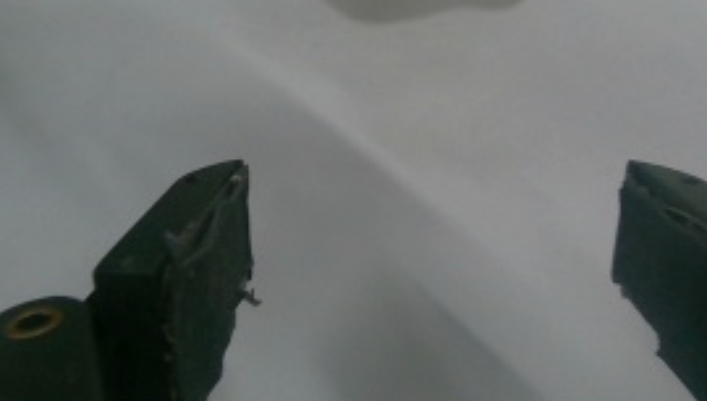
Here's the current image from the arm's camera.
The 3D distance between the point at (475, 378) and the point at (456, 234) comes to 39 mm.
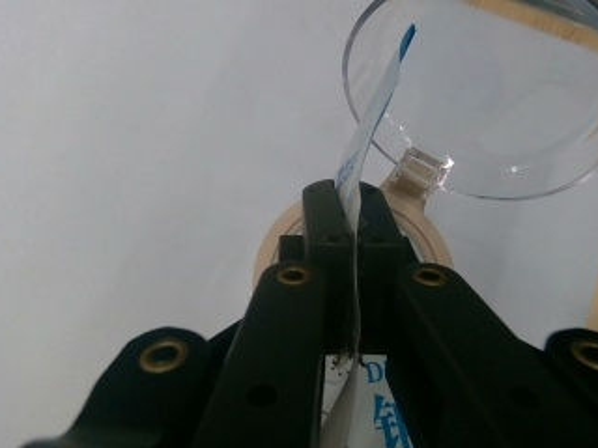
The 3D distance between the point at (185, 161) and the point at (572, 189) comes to 258 mm.
